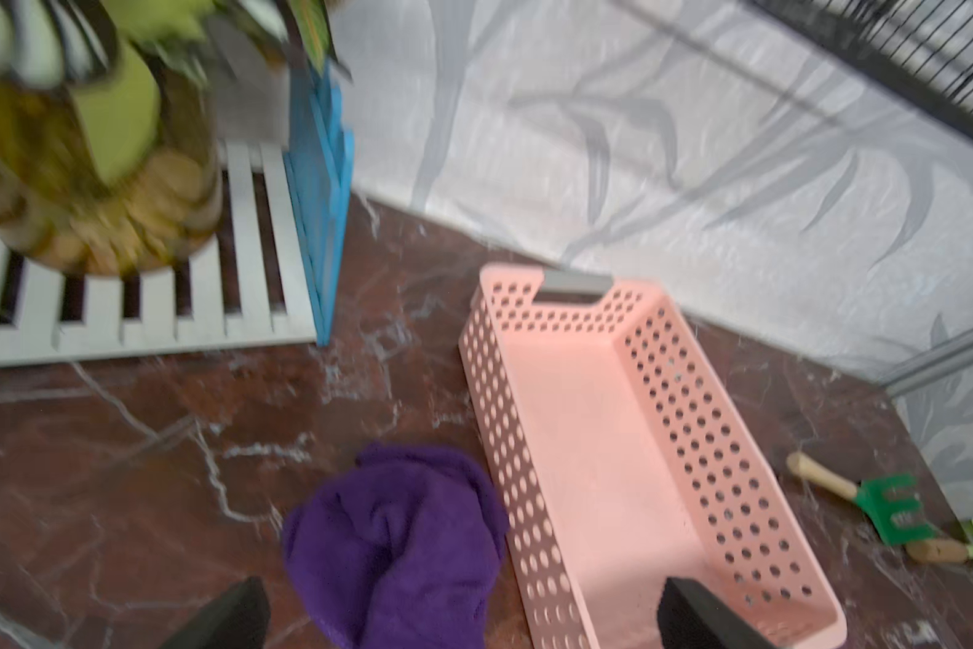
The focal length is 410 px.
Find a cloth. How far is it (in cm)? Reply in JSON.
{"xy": [395, 539], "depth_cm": 26.7}
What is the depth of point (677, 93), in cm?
39.6
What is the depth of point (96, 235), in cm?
27.1
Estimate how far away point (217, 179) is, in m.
0.310
